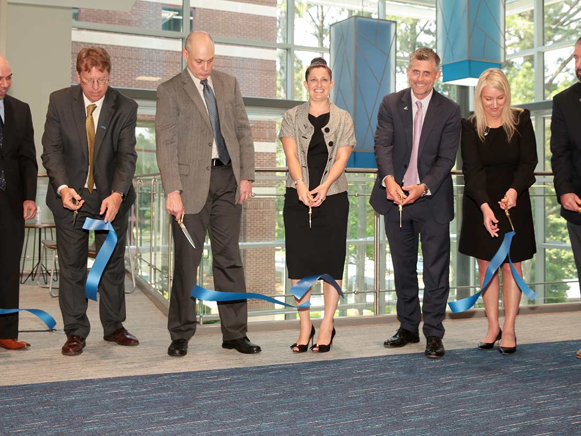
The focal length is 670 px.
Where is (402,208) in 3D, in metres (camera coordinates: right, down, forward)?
(0.64, -0.06, 3.84)

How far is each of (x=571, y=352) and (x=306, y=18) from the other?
9067mm

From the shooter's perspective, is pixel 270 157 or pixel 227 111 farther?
pixel 270 157

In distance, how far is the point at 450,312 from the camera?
5.02 m

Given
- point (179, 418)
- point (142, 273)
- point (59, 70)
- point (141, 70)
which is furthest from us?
point (141, 70)

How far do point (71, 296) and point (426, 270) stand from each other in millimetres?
2028

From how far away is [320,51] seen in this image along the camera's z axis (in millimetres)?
11557

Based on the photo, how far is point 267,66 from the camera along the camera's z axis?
1140cm

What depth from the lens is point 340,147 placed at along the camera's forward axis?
146 inches

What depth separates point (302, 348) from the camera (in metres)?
3.81

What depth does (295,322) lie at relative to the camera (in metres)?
4.58

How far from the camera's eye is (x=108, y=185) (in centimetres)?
382

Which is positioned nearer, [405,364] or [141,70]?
[405,364]

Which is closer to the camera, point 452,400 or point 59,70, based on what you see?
point 452,400

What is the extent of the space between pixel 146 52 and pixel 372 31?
602 cm

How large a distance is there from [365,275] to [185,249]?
8.65 feet

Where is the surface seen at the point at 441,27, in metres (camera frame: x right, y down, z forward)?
(1.20, -1.52, 5.36)

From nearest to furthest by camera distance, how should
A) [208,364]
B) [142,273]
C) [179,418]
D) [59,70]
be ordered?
[179,418] < [208,364] < [142,273] < [59,70]

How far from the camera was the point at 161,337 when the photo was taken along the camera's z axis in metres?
4.31

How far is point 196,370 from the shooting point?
3.40m

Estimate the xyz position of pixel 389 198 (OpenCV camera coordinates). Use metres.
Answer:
(0.56, -0.11, 3.79)

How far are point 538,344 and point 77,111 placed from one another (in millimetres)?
3037

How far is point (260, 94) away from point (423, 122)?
794 cm
